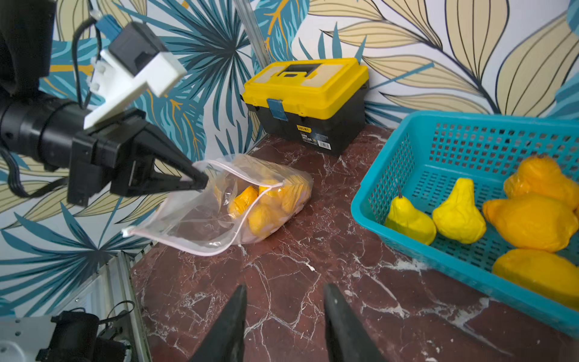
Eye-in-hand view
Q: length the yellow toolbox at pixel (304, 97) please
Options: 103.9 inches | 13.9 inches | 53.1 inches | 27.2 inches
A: 13.9 inches
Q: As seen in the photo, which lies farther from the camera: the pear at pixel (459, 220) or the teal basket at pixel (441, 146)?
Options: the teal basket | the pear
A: the teal basket
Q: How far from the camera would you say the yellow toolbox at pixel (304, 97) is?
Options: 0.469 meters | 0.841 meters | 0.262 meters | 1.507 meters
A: 0.469 meters
